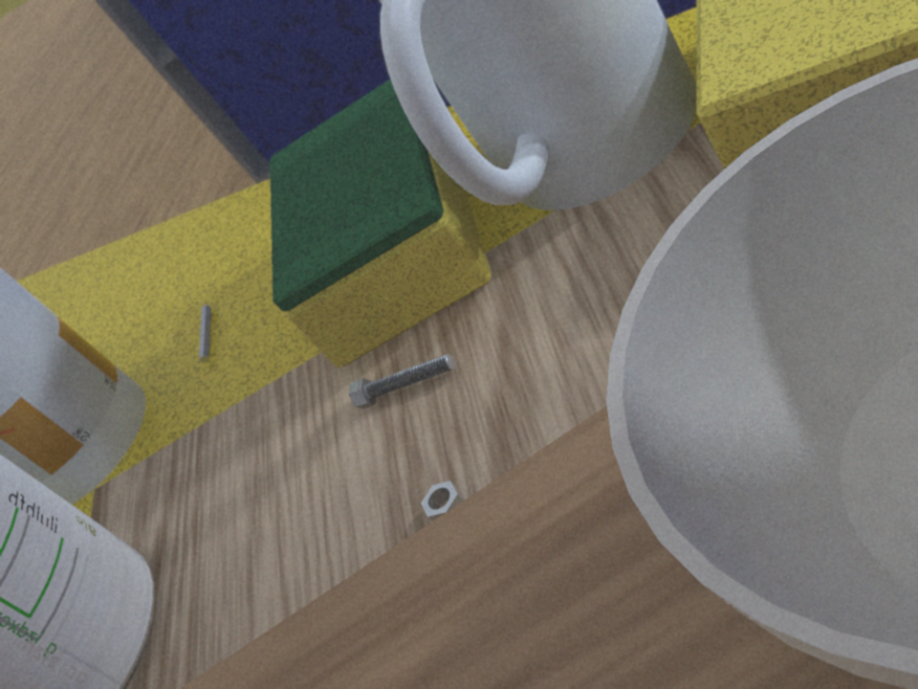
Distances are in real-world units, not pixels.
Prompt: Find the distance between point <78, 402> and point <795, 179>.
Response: Around 0.259 m

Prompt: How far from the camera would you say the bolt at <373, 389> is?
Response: Around 0.308 m

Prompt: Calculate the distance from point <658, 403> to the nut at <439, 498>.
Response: Around 0.099 m

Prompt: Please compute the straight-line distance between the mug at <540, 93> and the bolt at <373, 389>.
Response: Around 0.099 m

